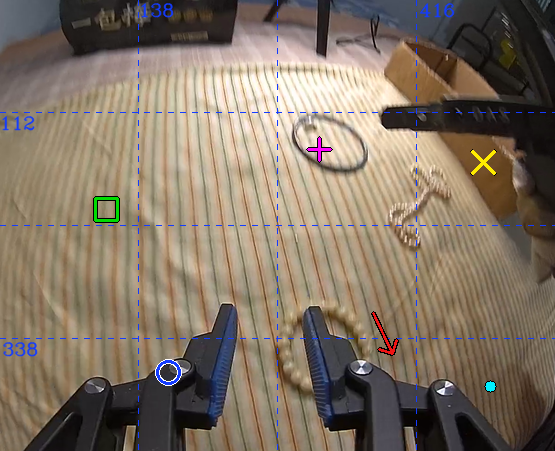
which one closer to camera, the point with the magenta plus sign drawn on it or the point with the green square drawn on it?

the point with the green square drawn on it

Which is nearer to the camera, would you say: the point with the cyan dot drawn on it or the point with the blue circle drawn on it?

the point with the blue circle drawn on it

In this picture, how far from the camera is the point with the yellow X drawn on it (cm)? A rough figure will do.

25 cm

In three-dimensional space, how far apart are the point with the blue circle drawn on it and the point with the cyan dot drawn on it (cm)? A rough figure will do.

25 cm

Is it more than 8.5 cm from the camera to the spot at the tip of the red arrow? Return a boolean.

true

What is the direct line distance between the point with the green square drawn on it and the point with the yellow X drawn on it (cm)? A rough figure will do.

36 cm

